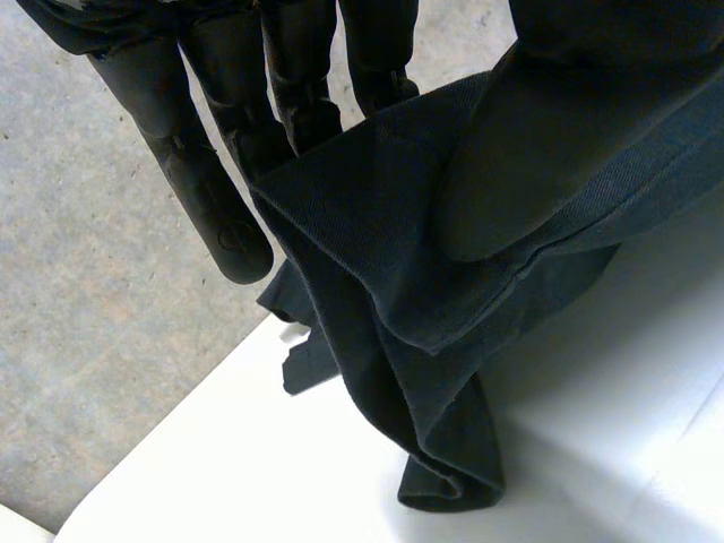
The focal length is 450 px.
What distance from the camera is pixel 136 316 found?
584 millimetres

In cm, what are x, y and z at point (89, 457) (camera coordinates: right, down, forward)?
(-36.2, 24.2, 58.3)

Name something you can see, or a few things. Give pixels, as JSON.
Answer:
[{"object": "dark cloth", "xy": [373, 260]}]

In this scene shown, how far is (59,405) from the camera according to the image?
56.2cm

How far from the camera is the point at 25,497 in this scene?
1.836 feet

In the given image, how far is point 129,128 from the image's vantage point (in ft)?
1.81

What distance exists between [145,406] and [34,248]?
0.804 ft

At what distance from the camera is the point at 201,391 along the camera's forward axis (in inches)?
23.64

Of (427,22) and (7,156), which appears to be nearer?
(7,156)

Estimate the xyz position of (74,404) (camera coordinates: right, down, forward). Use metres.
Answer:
(-0.373, 0.167, 0.568)

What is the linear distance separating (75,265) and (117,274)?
4.8cm

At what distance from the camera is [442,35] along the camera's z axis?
28.08 inches

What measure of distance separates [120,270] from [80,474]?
27.6 cm

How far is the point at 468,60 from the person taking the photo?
2.419 ft

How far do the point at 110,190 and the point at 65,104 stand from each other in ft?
0.35

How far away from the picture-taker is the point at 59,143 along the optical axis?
52.7cm
